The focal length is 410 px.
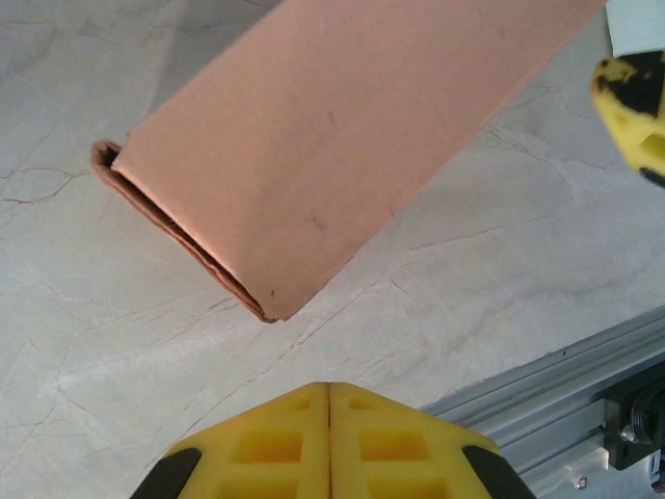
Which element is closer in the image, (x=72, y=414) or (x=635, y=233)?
(x=72, y=414)

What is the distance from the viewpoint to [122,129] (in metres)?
0.147

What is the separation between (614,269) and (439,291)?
0.143m

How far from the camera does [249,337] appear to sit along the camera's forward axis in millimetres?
182

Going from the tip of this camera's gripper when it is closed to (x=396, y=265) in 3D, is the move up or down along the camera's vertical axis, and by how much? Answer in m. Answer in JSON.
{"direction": "up", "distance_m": 0.028}

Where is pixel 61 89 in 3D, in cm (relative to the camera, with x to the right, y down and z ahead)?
(-9.1, -5.5, 13.8)

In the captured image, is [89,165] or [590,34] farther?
[590,34]

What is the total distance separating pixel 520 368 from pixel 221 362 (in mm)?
185

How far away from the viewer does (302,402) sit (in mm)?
80

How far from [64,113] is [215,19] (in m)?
0.064

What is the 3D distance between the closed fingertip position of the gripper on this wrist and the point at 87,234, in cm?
11.4

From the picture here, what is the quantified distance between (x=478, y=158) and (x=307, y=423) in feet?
0.586

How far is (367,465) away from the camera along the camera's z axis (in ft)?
0.194

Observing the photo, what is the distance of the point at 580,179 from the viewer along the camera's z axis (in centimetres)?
24.0

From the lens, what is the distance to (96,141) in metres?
0.145

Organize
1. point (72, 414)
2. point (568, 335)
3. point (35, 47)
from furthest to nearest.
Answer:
point (568, 335) > point (72, 414) > point (35, 47)

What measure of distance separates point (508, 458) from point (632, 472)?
5.61 inches

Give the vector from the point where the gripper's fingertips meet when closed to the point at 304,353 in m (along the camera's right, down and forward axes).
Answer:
(-0.011, 0.014, 0.102)

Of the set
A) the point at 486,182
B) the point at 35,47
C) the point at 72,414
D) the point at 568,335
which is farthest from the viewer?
the point at 568,335

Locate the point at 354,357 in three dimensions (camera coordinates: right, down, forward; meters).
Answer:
(0.014, 0.053, 0.206)

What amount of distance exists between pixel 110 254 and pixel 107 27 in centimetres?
8.0

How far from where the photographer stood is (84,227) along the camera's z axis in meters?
0.149

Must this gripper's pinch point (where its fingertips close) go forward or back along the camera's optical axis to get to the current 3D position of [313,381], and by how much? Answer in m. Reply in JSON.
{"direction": "forward", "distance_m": 0.107}

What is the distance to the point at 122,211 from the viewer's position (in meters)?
0.153

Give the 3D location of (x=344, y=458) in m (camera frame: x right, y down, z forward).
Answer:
(0.003, 0.031, 0.060)

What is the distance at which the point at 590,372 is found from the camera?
28.3 centimetres

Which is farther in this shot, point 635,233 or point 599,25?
point 635,233
